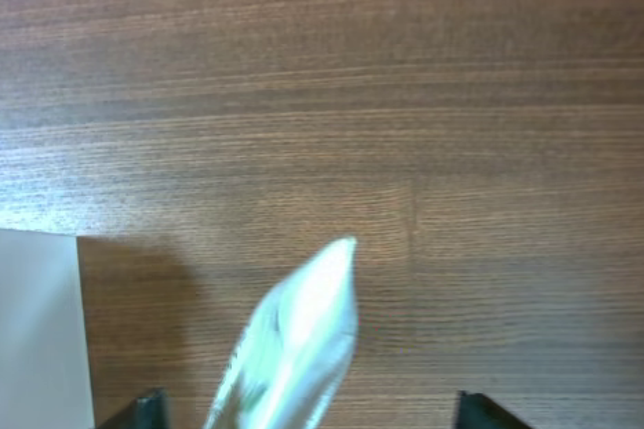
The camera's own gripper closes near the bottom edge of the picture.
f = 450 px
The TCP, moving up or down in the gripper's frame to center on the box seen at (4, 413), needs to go 8.2 centimeters down.
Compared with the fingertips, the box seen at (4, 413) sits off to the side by 14.6 centimeters to the left.
